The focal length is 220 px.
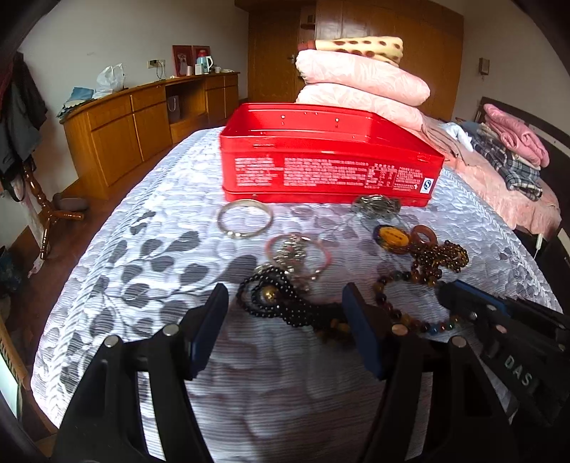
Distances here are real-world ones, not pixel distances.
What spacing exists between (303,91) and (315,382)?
114.3 centimetres

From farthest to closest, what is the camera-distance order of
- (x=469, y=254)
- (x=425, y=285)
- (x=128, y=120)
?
1. (x=128, y=120)
2. (x=469, y=254)
3. (x=425, y=285)

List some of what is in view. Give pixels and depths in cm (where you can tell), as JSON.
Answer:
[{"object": "yellow pendant", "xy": [391, 235], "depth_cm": 17.7}, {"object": "wooden sideboard", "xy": [142, 120], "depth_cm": 121.8}, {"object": "grey leaf-pattern bedspread", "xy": [142, 256], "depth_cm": 15.3}, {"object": "black bead necklace", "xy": [281, 302]}, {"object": "brown ring", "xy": [424, 233]}, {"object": "silver bangle", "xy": [244, 217]}]

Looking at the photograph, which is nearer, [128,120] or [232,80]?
[128,120]

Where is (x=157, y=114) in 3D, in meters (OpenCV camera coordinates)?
(-1.028, -0.957, 1.335)

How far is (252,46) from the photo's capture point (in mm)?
2883

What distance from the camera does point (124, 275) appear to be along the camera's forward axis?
135mm

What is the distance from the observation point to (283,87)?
328.1cm

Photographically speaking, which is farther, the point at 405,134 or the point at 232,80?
the point at 232,80

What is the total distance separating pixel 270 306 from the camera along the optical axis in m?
0.125

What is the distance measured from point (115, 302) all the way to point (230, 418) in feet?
0.364

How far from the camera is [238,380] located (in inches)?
3.71

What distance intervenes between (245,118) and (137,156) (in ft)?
4.822

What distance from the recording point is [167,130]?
1.521 metres

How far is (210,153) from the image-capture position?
1.037ft

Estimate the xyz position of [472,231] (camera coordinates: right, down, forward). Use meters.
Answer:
(0.231, -0.003, 0.199)

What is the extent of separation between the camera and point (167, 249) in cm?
16.1

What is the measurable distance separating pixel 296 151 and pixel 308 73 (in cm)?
95.5
